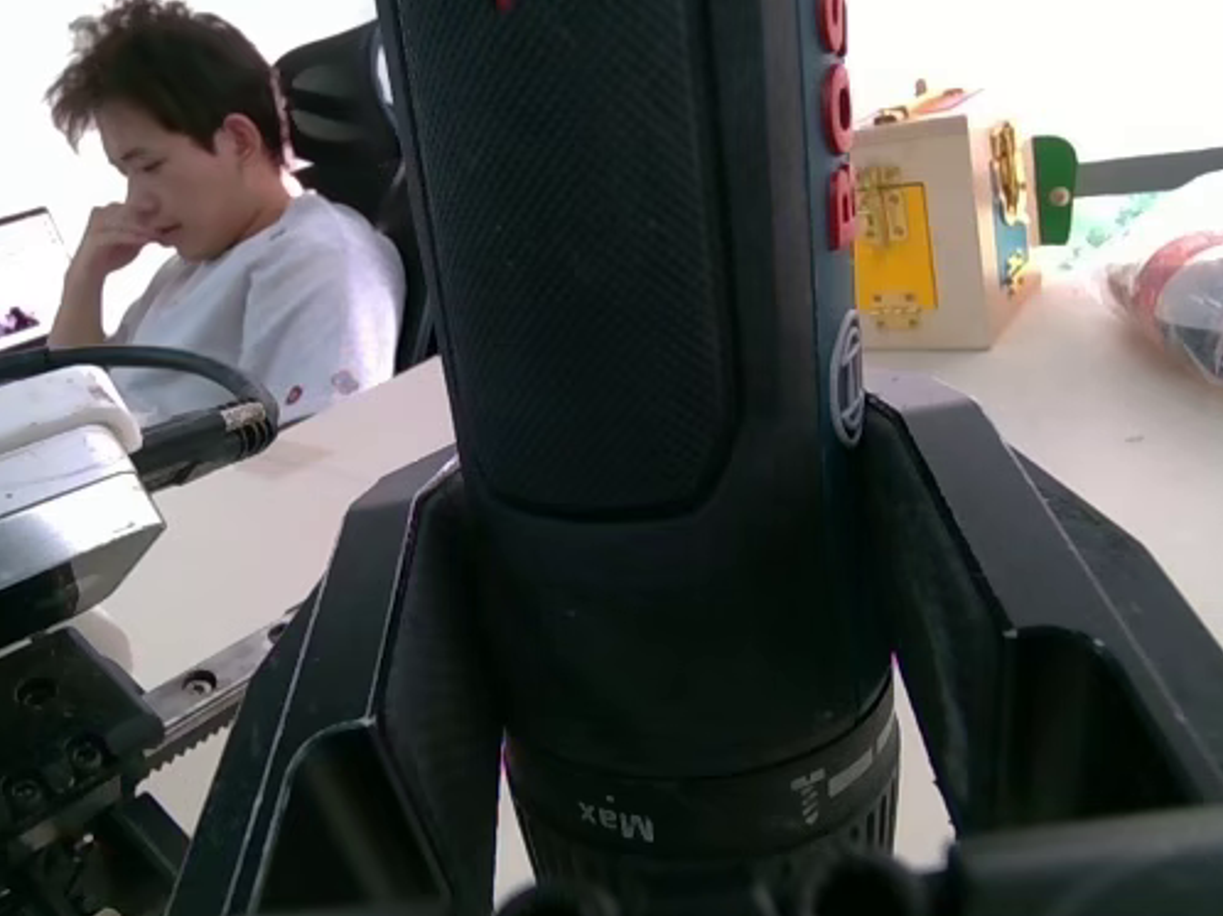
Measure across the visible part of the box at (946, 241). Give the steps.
Real span ≈ 12.7 cm
Edges: (944, 114), (948, 347)
Apparent span = √((948 - 944)² + (347 - 114)²) = 233 px
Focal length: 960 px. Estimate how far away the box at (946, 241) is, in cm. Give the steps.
Depth = focal length × real span / apparent span = 960 × 12.7 / 233 = 52.3 cm
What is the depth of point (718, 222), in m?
0.07
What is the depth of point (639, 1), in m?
0.06
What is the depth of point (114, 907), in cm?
15.0
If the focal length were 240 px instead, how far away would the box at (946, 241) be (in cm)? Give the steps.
Depth = focal length × real span / apparent span = 240 × 12.7 / 233 = 13.1 cm
